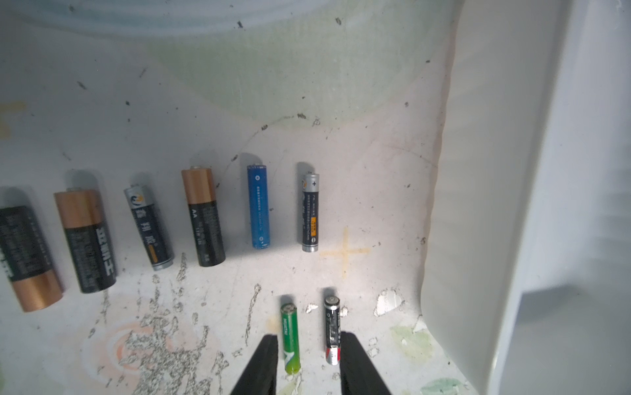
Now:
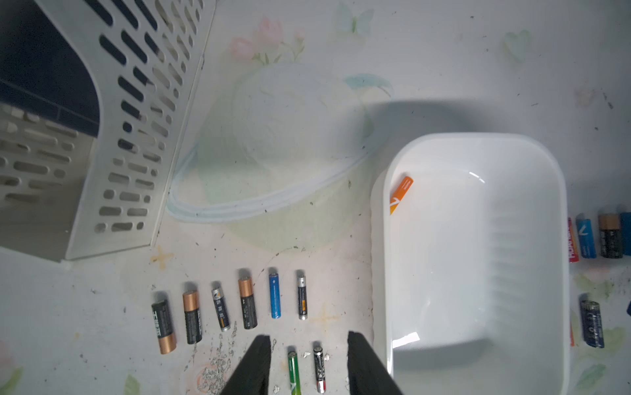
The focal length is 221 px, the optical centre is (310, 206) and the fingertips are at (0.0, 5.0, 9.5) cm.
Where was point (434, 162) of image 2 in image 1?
out of view
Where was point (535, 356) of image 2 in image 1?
out of view
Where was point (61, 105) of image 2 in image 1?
out of view
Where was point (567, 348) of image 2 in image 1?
out of view
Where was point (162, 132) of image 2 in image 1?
out of view
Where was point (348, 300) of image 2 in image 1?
[387, 222]
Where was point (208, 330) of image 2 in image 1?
[130, 268]
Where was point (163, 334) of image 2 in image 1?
[19, 273]
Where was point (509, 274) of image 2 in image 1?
out of view
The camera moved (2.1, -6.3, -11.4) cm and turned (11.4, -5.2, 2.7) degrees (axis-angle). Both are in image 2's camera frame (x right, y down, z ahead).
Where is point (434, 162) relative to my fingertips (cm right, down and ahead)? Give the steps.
Match in image 1: out of view, so can't triangulate
Depth ≈ 24.0 cm
Right of the camera ≈ 13.6 cm
Down from the camera ≈ -4.4 cm
From the fingertips = (right, down, depth) - fingertips = (13.6, -4.4, 24.0) - (0.0, 5.0, 9.5) = (13.6, -9.4, 14.5) cm
Is that point where the fingertips would close? no
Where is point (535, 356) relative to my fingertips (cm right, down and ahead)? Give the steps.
Match in image 1: out of view, so can't triangulate
Depth ≈ 20.6 cm
Right of the camera ≈ 21.2 cm
Down from the camera ≈ 13.1 cm
From the fingertips = (right, down, depth) - fingertips = (21.2, 13.1, 20.6) - (0.0, 5.0, 9.5) = (21.2, 8.1, 11.1) cm
Is that point where the fingertips would close? no
